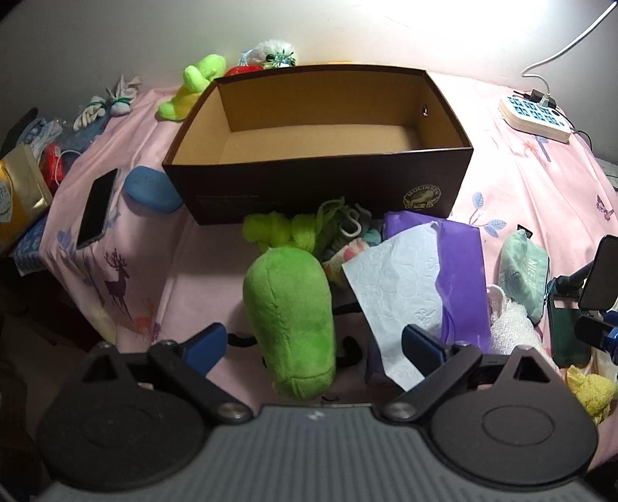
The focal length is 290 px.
For my lab report, what is the width of the fat pickle?
About 6.8 cm.
How far does the fat pickle lie from the point of view of this shot?
Roughly 21.4 cm.
The pink printed bedsheet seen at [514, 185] is how far from the fat pickle seen at [290, 321]?
I'd say 37.4 cm.
